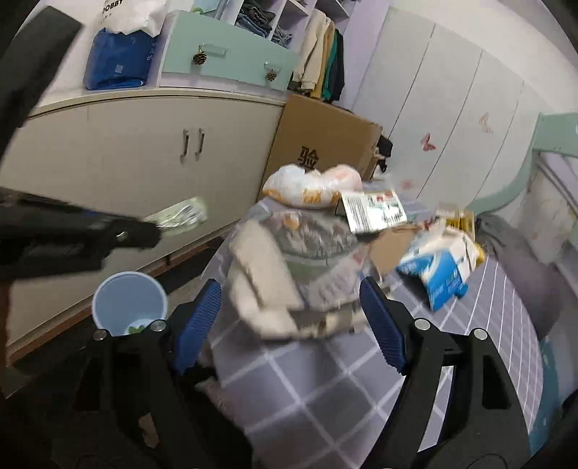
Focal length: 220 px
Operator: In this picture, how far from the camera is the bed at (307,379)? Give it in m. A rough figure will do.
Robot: 0.10 metres
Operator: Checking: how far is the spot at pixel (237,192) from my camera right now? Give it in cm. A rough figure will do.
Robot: 112 centimetres
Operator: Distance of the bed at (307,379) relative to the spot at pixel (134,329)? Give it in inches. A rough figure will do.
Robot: 32 inches
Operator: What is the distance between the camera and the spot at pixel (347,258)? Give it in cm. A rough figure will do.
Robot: 18 centimetres
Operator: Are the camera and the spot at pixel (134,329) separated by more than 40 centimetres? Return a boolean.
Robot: True
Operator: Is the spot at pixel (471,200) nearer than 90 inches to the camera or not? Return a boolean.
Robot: True
